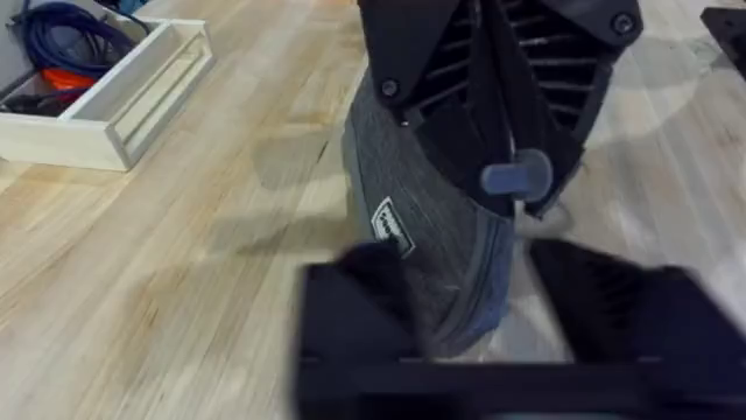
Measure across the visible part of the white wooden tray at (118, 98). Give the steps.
Actual size ≈ 19.5 cm
Edges: (33, 162), (209, 43)
Size in the image = √((209 − 33)² + (162 − 43)²) = 212 px
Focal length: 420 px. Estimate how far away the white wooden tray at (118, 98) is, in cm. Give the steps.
Depth = focal length × actual size / size in the image = 420 × 19.5 / 212 = 38.6 cm
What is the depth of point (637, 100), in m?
0.395
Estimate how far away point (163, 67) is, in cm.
40.4
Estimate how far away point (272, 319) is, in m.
0.249
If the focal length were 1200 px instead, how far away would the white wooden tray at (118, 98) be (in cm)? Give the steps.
Depth = focal length × actual size / size in the image = 1200 × 19.5 / 212 = 110.4 cm
